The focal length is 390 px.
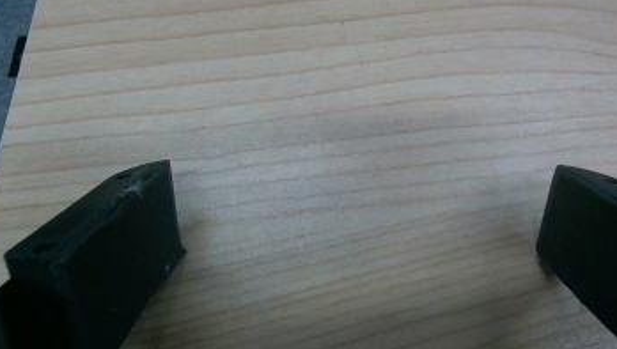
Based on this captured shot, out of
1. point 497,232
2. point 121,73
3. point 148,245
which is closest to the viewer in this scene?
point 148,245

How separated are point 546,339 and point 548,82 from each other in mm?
76

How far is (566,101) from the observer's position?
0.372 ft

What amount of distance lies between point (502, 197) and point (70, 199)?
0.12 metres

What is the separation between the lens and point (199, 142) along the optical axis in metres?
0.11

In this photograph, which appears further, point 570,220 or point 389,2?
point 389,2

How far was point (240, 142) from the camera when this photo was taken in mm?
112

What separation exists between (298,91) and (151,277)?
0.07 m

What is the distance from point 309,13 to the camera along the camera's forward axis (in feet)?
0.43

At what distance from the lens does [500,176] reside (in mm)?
105

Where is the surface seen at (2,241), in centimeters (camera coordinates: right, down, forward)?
(-7.9, 1.7, 10.2)

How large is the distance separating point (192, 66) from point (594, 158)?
124mm

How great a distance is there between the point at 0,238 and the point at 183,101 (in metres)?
0.06

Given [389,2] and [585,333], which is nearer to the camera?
[585,333]

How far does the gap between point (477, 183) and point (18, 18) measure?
1.07 meters

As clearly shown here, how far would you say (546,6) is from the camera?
129mm

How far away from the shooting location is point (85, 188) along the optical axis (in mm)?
108

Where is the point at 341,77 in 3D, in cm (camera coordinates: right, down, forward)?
(1.0, -3.1, 12.0)

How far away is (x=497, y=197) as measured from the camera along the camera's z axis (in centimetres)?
10.2

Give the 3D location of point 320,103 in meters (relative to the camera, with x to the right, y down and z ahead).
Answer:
(0.004, -0.022, 0.116)

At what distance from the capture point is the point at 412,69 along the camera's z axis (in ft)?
0.40

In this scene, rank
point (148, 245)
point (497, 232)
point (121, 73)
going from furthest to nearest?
point (121, 73) → point (497, 232) → point (148, 245)

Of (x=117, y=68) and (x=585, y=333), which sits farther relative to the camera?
(x=117, y=68)
